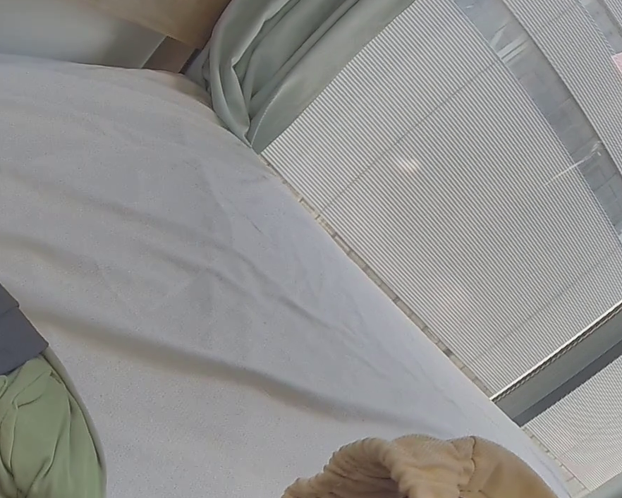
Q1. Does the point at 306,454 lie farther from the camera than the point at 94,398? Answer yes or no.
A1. yes

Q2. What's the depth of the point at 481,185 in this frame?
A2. 109.2 centimetres

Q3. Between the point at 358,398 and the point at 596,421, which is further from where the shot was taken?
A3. the point at 596,421

